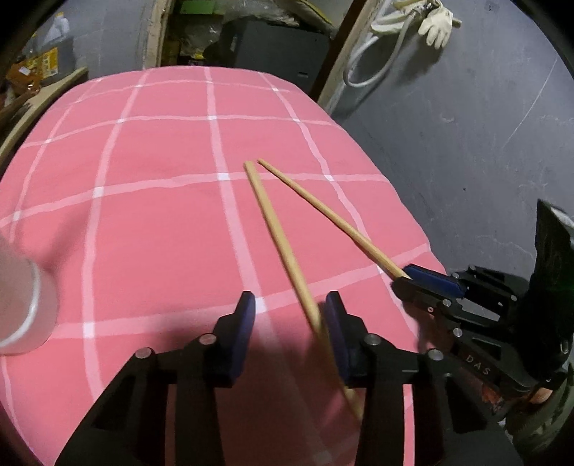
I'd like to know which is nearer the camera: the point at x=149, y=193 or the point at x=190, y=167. point at x=149, y=193
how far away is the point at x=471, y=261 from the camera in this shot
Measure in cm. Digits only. 50.2
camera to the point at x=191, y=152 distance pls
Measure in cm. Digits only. 17.2
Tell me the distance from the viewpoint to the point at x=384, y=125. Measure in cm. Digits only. 71.3
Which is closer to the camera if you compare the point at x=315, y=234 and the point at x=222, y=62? point at x=315, y=234
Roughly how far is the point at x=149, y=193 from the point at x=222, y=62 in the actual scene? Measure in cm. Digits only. 131.4
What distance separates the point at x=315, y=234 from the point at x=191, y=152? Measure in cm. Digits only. 13.0
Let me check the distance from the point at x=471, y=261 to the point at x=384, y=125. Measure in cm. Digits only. 58.3
